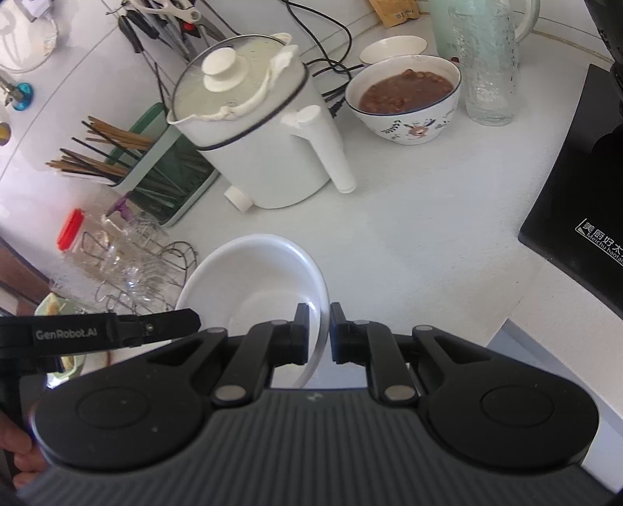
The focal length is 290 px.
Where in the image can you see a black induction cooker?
(576, 218)

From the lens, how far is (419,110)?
0.266 m

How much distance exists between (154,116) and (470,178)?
517 millimetres

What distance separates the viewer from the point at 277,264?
6.95 inches

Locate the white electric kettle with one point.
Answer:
[257,136]

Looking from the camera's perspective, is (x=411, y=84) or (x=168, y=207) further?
(x=168, y=207)

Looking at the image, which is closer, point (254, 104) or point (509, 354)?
point (509, 354)

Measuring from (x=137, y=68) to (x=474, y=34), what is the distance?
541 millimetres

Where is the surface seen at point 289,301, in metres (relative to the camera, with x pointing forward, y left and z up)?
(0.182, 0.016, -0.039)

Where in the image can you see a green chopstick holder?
(163, 171)

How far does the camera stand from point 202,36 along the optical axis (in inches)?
13.50

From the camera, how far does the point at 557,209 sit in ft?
0.698

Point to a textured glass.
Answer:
(486,66)

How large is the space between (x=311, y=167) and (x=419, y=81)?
0.197 meters

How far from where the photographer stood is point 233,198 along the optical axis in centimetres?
37.1

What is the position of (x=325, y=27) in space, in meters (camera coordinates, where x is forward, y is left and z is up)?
(0.544, -0.023, 0.504)

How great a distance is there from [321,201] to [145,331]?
0.878ft

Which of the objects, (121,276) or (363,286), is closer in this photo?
(363,286)

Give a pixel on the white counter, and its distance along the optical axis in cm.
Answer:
[428,233], 28.0 cm

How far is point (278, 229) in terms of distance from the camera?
37.0 cm

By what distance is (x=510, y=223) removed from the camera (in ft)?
0.799

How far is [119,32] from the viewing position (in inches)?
12.64
